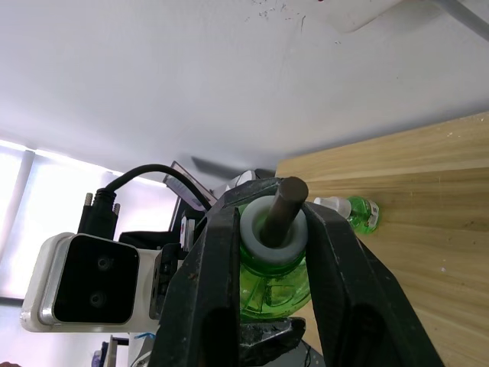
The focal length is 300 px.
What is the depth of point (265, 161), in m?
0.765
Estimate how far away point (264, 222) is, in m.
0.084
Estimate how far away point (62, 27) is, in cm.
33.0
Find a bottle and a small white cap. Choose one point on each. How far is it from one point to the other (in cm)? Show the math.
Bottle: at (361, 212), depth ≈ 35.6 cm
Small white cap: at (340, 202), depth ≈ 35.4 cm
Difference in the image plane ≈ 2.8 cm
Depth difference = 35.6 - 35.4 = 0.2 cm
Distance = sqrt(difference in the image plane^2 + depth difference^2) = sqrt(2.8^2 + 0.2^2) = 2.8 cm
